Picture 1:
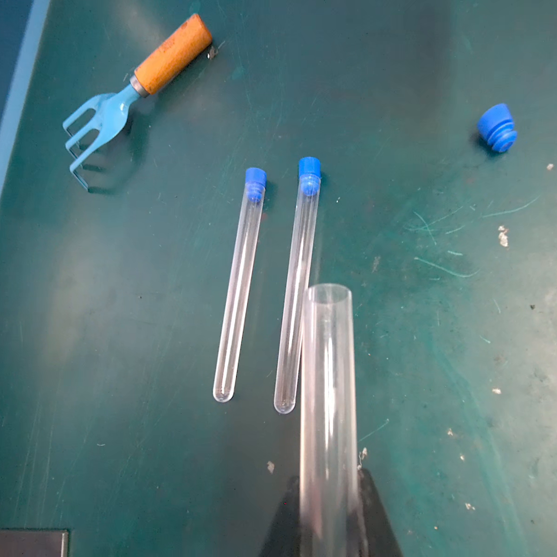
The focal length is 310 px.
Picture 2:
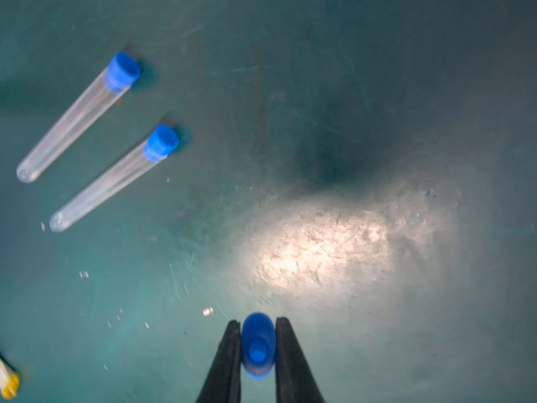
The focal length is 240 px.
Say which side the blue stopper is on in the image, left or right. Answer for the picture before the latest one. right
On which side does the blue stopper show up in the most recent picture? left
